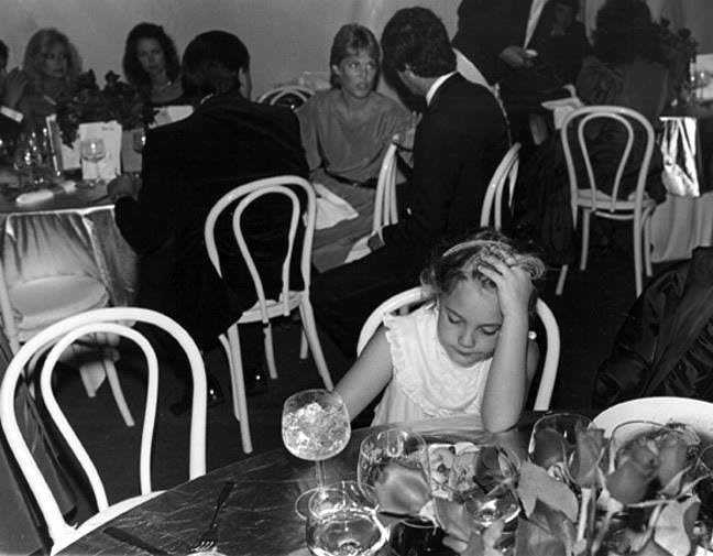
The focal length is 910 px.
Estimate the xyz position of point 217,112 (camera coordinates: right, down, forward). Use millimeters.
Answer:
(-467, -553, 3043)

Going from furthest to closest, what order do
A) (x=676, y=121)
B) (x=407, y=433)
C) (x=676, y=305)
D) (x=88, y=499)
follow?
(x=676, y=121) → (x=88, y=499) → (x=676, y=305) → (x=407, y=433)

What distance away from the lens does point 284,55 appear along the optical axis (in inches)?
235

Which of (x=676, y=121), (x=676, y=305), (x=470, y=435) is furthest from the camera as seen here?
(x=676, y=121)

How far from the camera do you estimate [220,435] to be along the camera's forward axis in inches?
121

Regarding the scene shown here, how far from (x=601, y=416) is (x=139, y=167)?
8.71 ft

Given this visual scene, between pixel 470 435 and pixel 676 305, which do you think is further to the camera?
pixel 676 305

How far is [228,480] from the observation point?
1360mm

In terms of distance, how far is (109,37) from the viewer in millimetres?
5711

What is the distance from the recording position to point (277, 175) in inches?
119

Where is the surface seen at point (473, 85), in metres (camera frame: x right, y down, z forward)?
(0.40, -0.65, 3.08)

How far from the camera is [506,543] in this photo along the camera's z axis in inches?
34.4

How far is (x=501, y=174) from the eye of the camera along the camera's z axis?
3.01 metres

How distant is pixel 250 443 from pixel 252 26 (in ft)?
12.3

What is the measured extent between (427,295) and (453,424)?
0.40 metres

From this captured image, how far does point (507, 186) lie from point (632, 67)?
7.65 ft

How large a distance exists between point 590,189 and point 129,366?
2189mm

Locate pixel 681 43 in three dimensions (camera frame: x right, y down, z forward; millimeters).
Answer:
(1900, -1370, 5305)

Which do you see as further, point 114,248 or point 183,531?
point 114,248

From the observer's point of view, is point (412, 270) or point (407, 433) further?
point (412, 270)

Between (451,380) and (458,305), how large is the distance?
0.70 feet

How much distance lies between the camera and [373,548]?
1.07 m

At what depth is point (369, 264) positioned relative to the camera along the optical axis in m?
3.01
